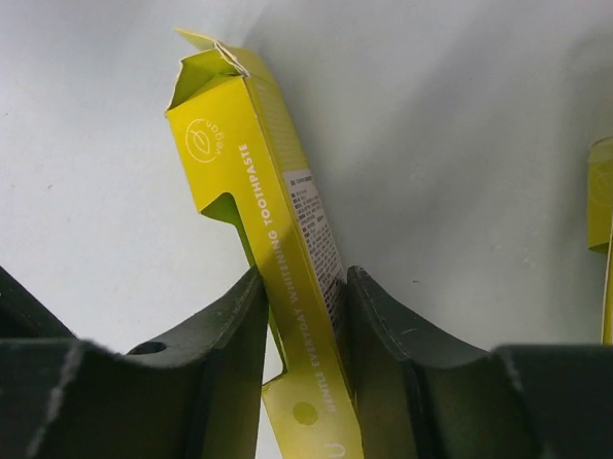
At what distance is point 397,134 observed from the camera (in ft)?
0.473

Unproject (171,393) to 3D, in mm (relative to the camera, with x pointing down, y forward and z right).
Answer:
(20, 49, -17)

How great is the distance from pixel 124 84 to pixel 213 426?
0.156 m

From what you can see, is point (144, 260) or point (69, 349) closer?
point (69, 349)

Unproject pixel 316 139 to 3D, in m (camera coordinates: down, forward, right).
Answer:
(-0.034, 0.153, 0.004)

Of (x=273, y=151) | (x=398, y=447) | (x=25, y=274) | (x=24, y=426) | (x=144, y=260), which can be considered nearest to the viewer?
(x=24, y=426)

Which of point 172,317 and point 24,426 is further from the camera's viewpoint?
point 172,317

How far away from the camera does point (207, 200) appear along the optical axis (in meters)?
0.126

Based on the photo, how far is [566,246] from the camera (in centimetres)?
13.4

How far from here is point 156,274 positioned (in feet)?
0.608

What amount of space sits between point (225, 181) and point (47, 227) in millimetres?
130

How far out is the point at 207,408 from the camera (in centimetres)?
6.4

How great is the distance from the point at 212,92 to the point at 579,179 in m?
0.120

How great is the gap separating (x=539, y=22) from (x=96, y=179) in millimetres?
187

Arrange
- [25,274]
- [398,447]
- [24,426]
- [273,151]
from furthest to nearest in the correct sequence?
1. [25,274]
2. [273,151]
3. [398,447]
4. [24,426]

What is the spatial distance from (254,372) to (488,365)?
3.27 inches

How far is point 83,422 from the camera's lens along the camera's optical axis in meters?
0.036

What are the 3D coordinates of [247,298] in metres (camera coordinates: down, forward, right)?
(0.018, 0.107, -0.016)

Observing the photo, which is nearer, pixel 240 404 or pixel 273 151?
pixel 240 404

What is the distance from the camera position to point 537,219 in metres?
0.135

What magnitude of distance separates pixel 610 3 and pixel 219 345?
0.148 metres

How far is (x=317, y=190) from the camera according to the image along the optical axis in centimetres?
15.6

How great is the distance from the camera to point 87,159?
0.186 metres
